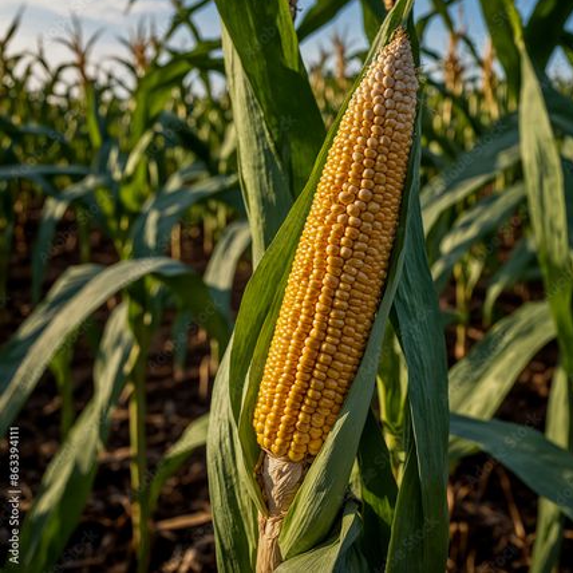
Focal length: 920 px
real length of the corn cob? Use centimetres. Roughly is fine. Digits only.
Answer: 20
Does a 2 cm opening suffice to grasp the corn cob across its width?
Answer: nope
How far do you reckon the green leaf at (425, 391) is from the long green leaf at (549, 214)? Use centimetres. Roughly is fine. Digits only.
Answer: 24
